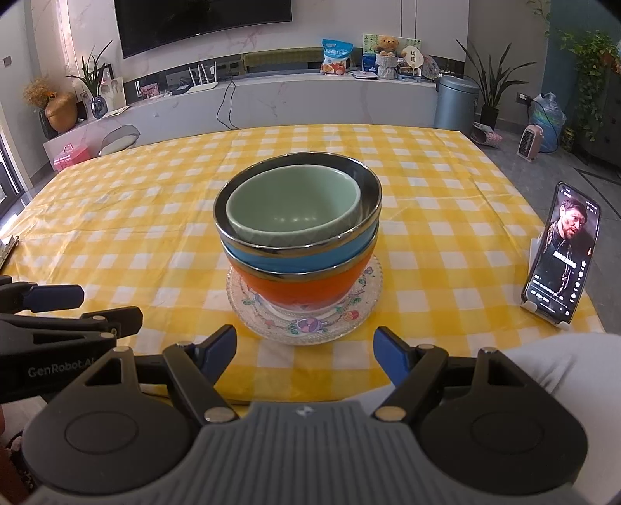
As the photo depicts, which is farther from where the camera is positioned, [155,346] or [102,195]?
[102,195]

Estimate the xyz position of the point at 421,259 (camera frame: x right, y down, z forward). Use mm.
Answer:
(130, -3, 310)

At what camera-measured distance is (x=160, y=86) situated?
165.5cm

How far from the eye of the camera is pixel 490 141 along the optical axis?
145.2cm

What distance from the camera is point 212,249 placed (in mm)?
337

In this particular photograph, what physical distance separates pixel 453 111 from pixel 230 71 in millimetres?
1426

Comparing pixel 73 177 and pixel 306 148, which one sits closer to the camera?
pixel 306 148

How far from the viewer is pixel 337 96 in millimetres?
1537

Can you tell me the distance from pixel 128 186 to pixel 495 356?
60.0 centimetres

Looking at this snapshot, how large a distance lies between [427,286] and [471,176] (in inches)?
11.56

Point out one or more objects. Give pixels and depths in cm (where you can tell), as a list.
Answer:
- blue bowl (299,260): 17.8 cm
- bench (446,175): 44.3 cm
- orange bowl (303,289): 19.8 cm
- pale green bowl (293,211): 23.9 cm
- clear flowered plate (306,324)
- phone (560,258)

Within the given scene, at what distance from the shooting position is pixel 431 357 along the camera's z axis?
0.084m

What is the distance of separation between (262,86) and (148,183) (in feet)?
4.480

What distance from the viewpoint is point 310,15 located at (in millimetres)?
1333

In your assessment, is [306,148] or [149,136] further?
[149,136]

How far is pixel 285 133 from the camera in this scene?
582mm

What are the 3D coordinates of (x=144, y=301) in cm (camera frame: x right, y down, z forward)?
(-17.9, 4.3, 28.5)

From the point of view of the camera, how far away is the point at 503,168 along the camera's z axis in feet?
4.247
